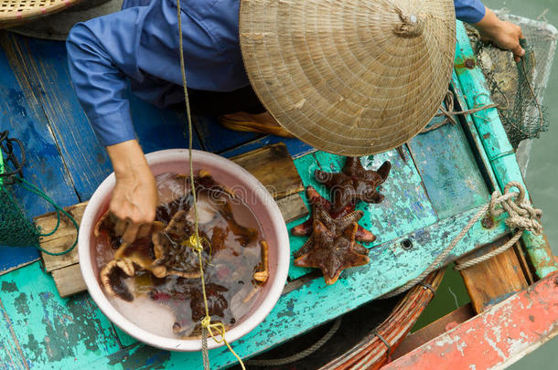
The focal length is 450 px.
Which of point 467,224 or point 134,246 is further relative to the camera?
point 467,224

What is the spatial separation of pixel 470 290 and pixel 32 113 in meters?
2.69

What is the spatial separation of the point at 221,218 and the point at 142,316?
59cm

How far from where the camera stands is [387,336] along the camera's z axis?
8.25 ft

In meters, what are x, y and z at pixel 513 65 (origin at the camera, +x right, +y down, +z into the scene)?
(1.97, -1.01, 3.77)

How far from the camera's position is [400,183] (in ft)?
8.82

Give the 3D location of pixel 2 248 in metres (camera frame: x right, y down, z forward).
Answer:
(-1.38, 0.32, 2.24)

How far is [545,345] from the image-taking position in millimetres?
4191

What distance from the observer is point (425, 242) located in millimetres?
2635

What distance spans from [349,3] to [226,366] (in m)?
1.82

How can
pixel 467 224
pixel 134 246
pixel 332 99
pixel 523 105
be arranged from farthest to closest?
pixel 523 105, pixel 467 224, pixel 134 246, pixel 332 99

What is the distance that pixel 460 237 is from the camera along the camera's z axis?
98.7 inches

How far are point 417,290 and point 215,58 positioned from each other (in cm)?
181

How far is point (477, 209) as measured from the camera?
9.02 ft

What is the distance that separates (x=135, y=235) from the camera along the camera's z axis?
185cm

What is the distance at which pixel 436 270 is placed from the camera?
271cm

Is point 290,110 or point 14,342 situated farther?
point 14,342

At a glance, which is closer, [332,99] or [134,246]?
[332,99]

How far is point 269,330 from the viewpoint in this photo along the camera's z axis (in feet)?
7.77

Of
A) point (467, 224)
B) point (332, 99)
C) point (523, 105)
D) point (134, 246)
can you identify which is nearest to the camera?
point (332, 99)

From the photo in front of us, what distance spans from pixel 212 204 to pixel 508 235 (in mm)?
1818

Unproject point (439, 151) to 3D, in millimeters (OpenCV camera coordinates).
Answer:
(997, -210, 2789)

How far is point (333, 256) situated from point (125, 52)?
54.1 inches
